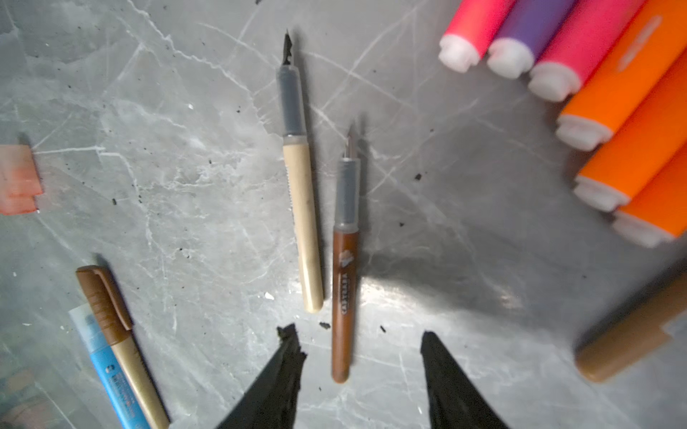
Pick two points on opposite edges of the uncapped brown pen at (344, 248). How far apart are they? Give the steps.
True size: about 12.3 cm
Opposite edges: (340, 383), (349, 135)
Size in pixels = sqrt((349 - 340)^2 + (383 - 135)^2) = 248 px
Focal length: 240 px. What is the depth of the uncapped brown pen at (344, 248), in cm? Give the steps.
Distance = focal length * true size / size in pixels = 240 * 12.3 / 248 = 11.9 cm
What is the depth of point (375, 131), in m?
0.106
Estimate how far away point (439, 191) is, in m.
0.104
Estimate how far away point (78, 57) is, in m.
0.151
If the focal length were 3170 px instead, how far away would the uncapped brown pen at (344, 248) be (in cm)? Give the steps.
Distance = focal length * true size / size in pixels = 3170 * 12.3 / 248 = 157.2 cm
